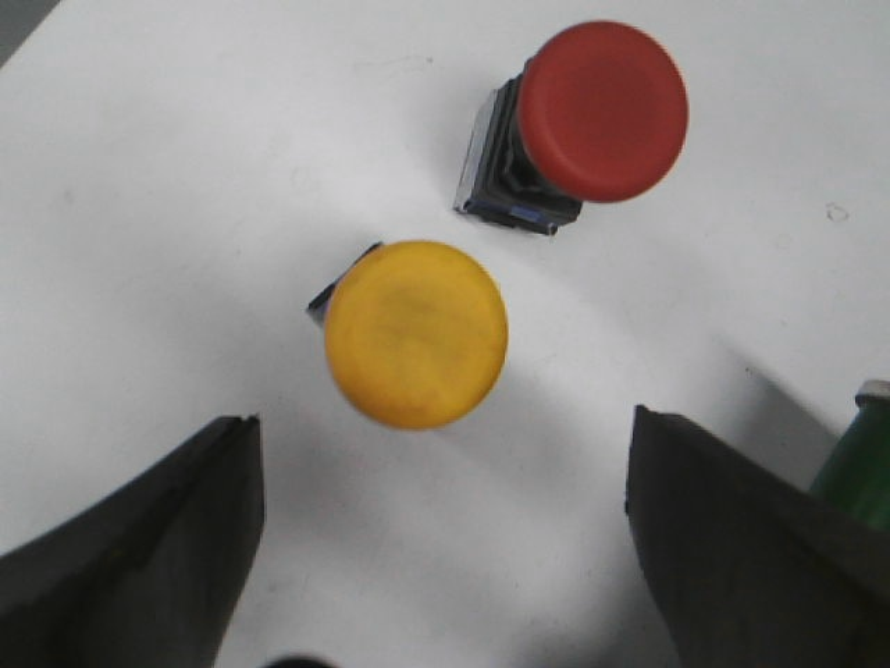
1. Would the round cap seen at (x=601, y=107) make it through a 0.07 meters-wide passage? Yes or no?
Yes.
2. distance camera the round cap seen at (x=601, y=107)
I'd estimate 0.147 meters.
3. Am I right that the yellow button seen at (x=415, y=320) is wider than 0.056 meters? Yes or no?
No.
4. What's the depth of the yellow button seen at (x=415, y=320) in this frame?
0.139 meters from the camera.
